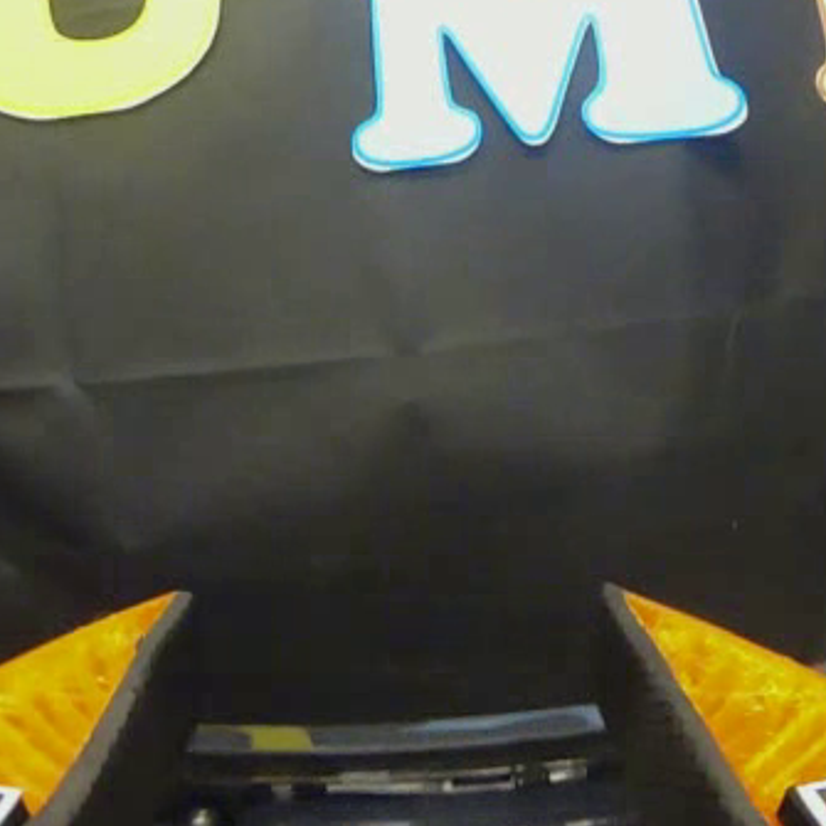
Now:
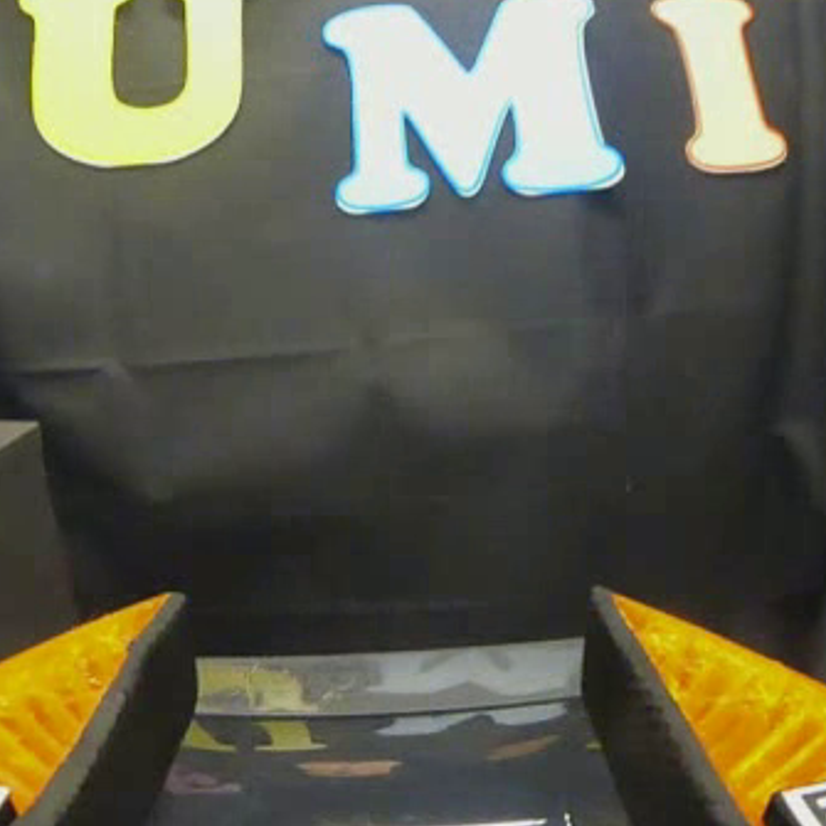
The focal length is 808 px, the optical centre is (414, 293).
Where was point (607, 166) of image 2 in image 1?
[723, 103]
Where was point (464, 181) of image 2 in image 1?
[530, 124]
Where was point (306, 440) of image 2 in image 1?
[322, 478]
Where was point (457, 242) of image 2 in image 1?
[520, 209]
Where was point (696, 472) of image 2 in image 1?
[815, 498]
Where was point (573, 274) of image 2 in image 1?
[675, 251]
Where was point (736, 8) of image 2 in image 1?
out of view
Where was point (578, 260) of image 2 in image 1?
[682, 231]
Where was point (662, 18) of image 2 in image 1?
out of view
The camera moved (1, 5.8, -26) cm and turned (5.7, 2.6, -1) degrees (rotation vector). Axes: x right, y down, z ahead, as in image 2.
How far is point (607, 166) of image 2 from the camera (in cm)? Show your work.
In image 1: (723, 103)
Lens distortion: too large to triangulate
Depth ≈ 97.4 cm
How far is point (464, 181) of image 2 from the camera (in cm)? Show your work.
In image 1: (530, 124)
Lens distortion: too large to triangulate
Depth ≈ 96.2 cm
